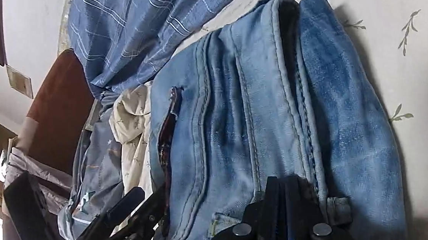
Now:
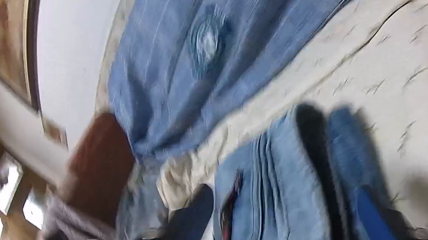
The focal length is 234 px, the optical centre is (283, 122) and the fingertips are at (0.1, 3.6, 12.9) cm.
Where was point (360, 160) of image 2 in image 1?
[344, 60]
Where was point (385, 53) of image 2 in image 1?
out of view
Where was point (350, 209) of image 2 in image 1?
[329, 135]
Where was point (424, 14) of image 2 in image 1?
out of view
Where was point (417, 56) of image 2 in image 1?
out of view
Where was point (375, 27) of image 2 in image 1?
out of view
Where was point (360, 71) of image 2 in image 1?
out of view
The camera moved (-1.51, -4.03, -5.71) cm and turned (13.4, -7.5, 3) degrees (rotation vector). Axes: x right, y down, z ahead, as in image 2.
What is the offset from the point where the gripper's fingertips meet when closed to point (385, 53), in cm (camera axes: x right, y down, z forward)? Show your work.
Same point in image 1: out of view, so can't triangulate
Depth ~ 22.1 cm
Right of the camera ~ 10.8 cm
Down from the camera ~ -7.2 cm
From the fingertips = (right, down, depth) - fingertips = (10.8, -7.2, 22.1) - (0.1, 3.6, 12.9) = (10.7, -10.8, 9.2) cm
Is that point where the fingertips would close? no
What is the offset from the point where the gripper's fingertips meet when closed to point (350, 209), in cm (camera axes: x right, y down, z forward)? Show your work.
Same point in image 1: (329, 135)
Lens distortion: too large to triangulate
Depth ~ 16.2 cm
Right of the camera ~ 5.1 cm
Down from the camera ~ 6.5 cm
From the fingertips = (right, down, depth) - fingertips = (5.1, 6.5, 16.2) - (0.1, 3.6, 12.9) = (5.0, 2.9, 3.3) cm
Is that point where the fingertips would close? no
